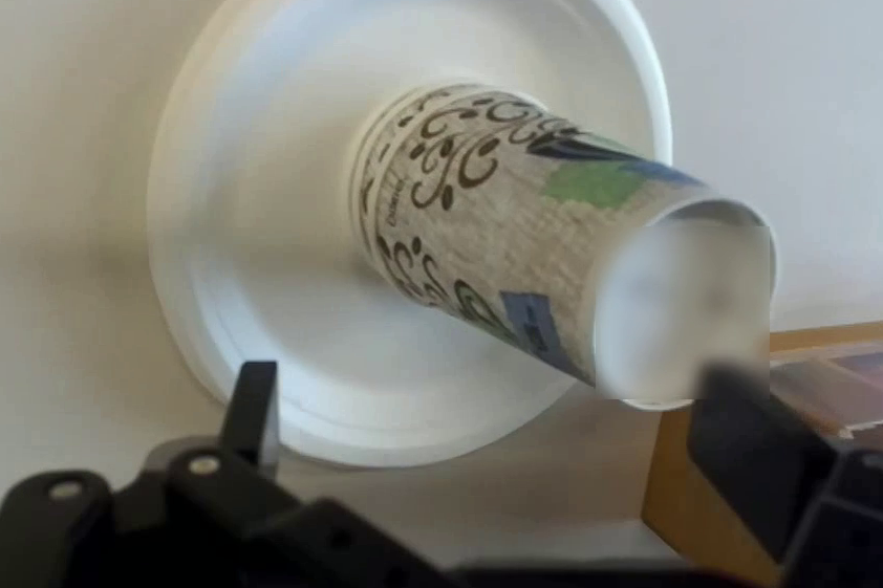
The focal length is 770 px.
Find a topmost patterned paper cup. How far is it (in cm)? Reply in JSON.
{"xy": [540, 233], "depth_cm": 20.8}
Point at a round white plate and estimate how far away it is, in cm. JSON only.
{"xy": [382, 11], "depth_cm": 28.4}
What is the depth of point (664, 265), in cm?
19.6
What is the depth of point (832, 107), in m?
0.376
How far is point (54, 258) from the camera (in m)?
0.279
